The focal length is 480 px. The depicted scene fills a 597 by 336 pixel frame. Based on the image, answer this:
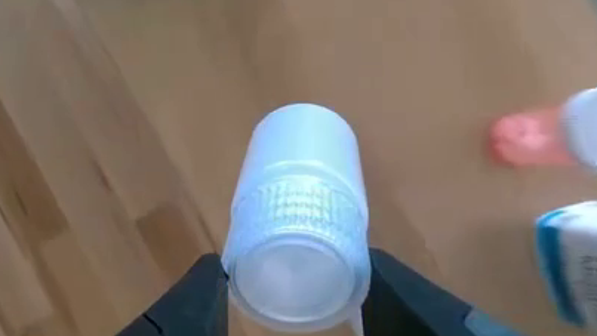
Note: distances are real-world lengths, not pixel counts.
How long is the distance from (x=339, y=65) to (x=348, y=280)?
141mm

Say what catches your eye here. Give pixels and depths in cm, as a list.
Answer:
- white bottle (295, 219): 9.4 cm

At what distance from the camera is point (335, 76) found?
0.715 feet

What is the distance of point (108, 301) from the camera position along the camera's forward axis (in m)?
0.351

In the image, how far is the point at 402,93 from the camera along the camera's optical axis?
0.220 m

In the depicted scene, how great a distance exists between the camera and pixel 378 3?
22.0cm

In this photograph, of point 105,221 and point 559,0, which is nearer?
point 559,0

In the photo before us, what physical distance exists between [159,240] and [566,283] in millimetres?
263

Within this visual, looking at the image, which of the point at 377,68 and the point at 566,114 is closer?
the point at 566,114

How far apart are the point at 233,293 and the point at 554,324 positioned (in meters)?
0.186

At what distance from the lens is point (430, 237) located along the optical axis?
0.221 meters

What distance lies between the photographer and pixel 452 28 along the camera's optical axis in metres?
0.222

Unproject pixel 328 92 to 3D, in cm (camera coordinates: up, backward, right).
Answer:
(3.3, -21.8, 1.3)

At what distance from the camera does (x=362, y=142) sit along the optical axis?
21.9cm

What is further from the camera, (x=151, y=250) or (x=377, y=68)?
(x=151, y=250)

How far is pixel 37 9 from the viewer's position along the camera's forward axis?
13.75 inches

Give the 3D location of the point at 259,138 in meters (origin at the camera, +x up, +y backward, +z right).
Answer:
(0.008, -0.135, -0.011)

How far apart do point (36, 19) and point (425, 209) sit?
0.315 m
